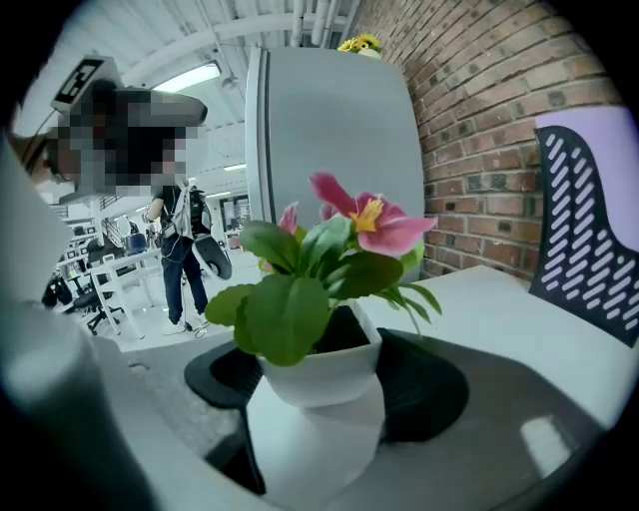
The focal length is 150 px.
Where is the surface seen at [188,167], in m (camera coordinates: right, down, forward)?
(-3.653, -2.446, 3.091)

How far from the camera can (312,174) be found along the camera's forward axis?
14.77 inches

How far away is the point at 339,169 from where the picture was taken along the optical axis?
0.38 metres

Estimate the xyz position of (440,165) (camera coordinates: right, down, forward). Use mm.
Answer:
(434, -315, 399)

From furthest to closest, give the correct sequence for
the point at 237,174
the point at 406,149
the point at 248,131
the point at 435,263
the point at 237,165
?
the point at 237,174, the point at 237,165, the point at 435,263, the point at 406,149, the point at 248,131

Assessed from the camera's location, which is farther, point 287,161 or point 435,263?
point 435,263

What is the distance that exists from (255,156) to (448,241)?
2.174 feet

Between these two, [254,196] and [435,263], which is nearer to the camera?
[254,196]

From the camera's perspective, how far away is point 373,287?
65 millimetres

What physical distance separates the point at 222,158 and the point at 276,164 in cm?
449.4

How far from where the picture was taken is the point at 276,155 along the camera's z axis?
34.9cm

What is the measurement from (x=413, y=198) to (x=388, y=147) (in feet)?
0.60

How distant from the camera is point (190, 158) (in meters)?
2.70

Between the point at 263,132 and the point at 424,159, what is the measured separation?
1.926 feet

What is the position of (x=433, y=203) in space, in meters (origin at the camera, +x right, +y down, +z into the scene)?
(0.440, -0.194, 0.474)

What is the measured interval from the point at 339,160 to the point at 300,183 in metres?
0.13

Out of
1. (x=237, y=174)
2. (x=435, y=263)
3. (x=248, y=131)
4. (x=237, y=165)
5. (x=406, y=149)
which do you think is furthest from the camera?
(x=237, y=174)

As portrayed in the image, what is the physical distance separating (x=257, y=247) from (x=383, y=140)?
20.45 inches

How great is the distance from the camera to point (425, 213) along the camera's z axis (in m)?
0.53

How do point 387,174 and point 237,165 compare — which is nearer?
point 387,174

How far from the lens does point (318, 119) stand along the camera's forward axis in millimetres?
338

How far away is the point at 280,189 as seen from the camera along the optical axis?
1.221 ft

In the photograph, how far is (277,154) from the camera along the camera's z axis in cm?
34.8
